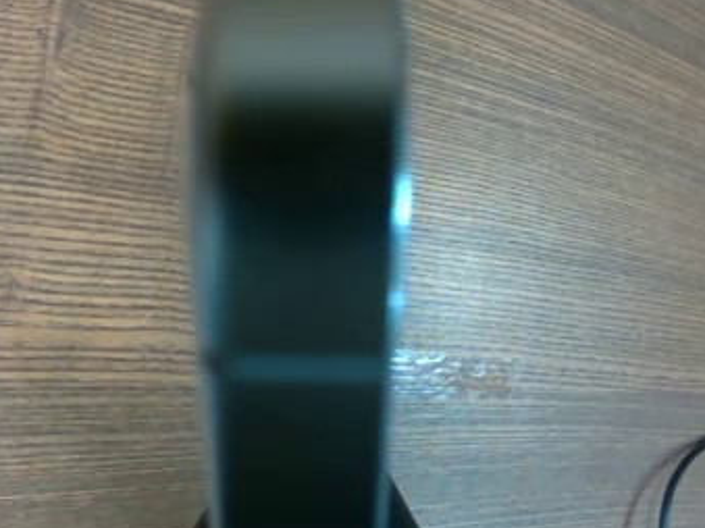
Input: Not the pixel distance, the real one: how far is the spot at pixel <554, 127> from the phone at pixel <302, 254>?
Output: They're about 243mm apart.
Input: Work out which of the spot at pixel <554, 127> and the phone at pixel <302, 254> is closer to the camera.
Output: The phone at pixel <302, 254> is closer to the camera.
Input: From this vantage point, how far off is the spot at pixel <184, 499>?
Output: 204mm.
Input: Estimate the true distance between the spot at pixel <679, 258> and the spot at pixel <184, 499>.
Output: Straight line: 249mm.
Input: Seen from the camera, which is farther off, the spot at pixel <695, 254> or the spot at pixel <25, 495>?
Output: Farther: the spot at pixel <695, 254>
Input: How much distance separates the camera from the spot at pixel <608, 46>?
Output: 280mm, roughly.
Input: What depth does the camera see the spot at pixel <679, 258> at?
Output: Maybe 326mm.
